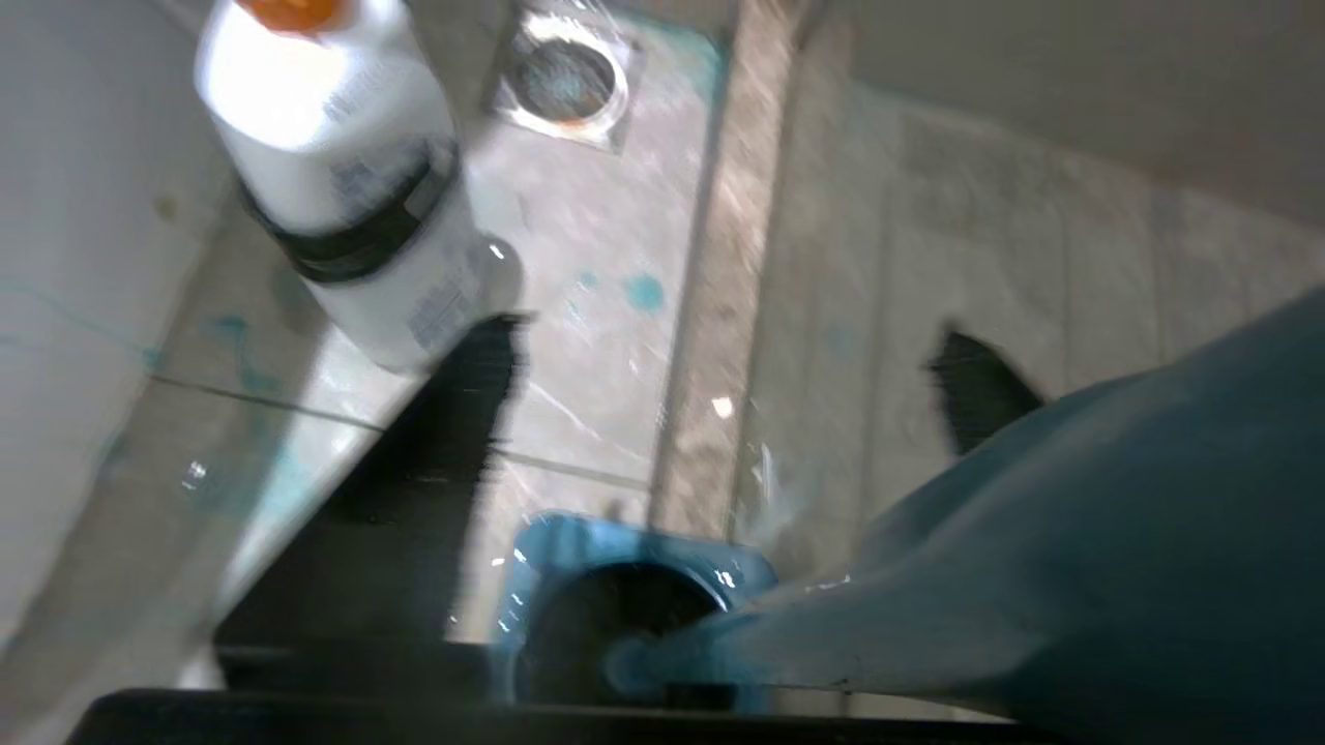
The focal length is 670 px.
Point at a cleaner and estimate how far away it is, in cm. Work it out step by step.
Position in the image: (341, 197)
Edges: (252, 213), (456, 123)
Apparent size = sqrt((456 - 252)^2 + (213 - 123)^2) = 223 px
Real size: about 9.1 cm
Distance from the camera = focal length * real size / apparent size = 670 * 9.1 / 223 = 27.3 cm
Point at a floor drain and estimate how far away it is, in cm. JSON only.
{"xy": [565, 83], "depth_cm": 52.2}
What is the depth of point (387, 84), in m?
0.241
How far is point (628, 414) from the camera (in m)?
0.447
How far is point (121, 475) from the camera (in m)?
0.382
